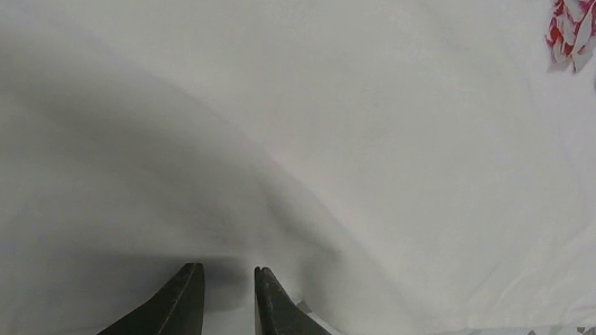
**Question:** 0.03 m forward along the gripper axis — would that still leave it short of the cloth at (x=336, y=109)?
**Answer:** yes

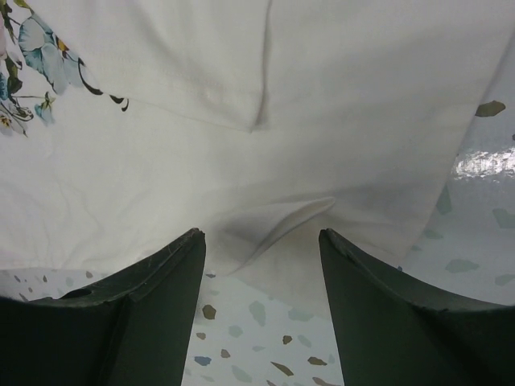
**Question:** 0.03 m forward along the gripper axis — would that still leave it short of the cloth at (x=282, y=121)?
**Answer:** yes

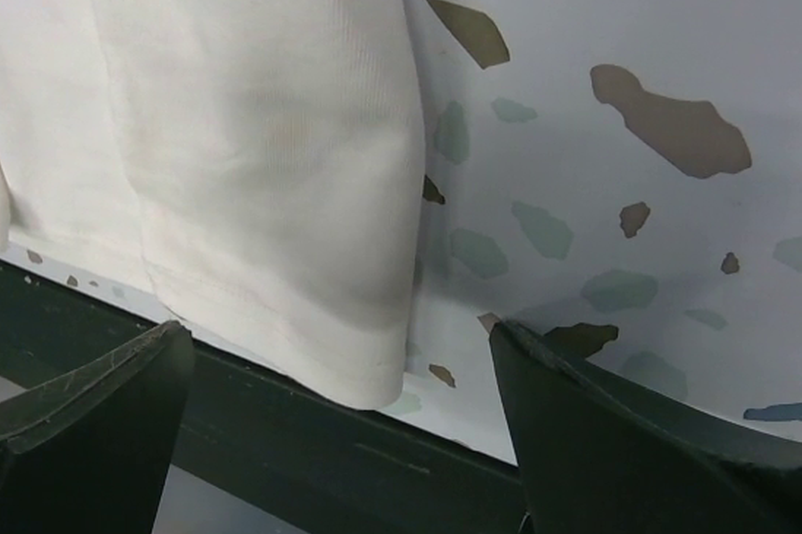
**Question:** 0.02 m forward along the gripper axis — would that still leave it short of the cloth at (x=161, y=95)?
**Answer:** yes

